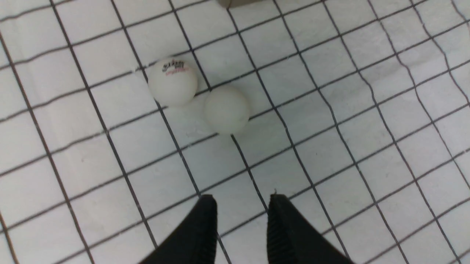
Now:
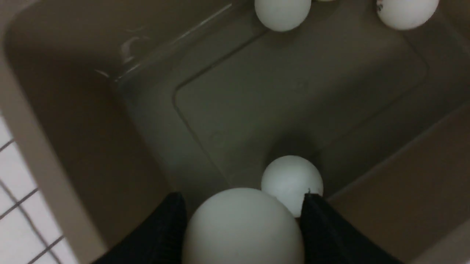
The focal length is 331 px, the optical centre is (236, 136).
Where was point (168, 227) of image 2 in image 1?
on the gripper
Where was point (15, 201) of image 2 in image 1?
out of view
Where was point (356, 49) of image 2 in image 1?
out of view
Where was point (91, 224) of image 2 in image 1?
out of view
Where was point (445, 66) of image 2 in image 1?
out of view
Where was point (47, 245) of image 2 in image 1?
out of view
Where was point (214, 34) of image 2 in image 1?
out of view
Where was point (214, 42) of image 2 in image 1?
out of view
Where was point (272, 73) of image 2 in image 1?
out of view
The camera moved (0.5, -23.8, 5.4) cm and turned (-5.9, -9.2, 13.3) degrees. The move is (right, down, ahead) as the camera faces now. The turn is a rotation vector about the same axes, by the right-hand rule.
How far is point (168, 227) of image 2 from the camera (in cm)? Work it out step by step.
Same point in image 1: it moves with the camera, so can't triangulate
Depth ≈ 9.1 cm
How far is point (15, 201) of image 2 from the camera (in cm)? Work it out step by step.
Same point in image 1: out of view, so can't triangulate
Depth ≈ 25.6 cm
